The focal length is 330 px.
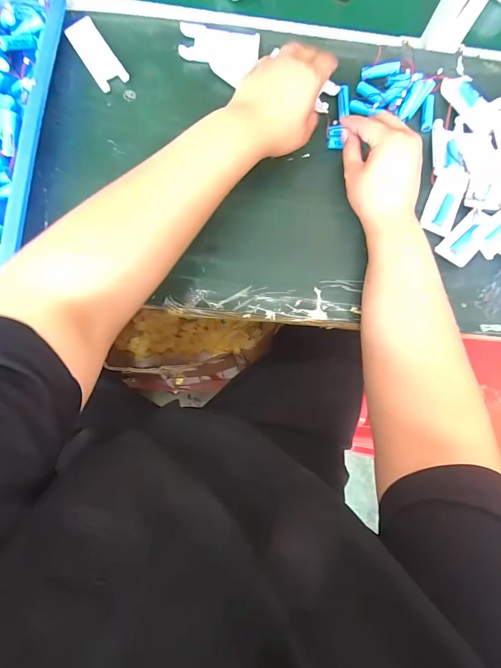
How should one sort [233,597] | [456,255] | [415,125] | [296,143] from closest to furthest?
1. [233,597]
2. [296,143]
3. [456,255]
4. [415,125]

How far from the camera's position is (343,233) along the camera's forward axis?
42.1 cm

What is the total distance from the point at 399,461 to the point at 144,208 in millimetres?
340

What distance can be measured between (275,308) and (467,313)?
239 mm

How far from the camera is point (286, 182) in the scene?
42.5cm

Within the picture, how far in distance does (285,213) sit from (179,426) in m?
0.29

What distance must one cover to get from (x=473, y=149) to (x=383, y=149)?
7.25 inches

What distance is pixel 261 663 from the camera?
0.17 metres

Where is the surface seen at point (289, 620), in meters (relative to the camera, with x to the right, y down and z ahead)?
(0.022, 0.165, 0.189)

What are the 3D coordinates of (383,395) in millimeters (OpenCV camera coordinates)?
(142, 65, 350)

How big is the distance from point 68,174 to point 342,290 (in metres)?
0.37

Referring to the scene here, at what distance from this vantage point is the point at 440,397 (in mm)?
319

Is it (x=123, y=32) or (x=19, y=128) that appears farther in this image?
(x=123, y=32)

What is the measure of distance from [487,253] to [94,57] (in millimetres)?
564

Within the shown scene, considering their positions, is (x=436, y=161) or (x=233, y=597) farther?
(x=436, y=161)

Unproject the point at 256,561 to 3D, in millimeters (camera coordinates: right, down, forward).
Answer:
(4, 152, 221)

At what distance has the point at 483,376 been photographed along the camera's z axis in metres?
0.72

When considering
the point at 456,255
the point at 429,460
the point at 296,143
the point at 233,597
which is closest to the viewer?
the point at 233,597

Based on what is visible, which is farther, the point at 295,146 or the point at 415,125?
the point at 415,125

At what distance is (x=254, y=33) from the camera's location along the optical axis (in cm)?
44.0

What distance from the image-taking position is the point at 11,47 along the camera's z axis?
1.323 feet

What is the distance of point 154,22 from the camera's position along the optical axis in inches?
17.16

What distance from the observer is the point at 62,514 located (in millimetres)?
183
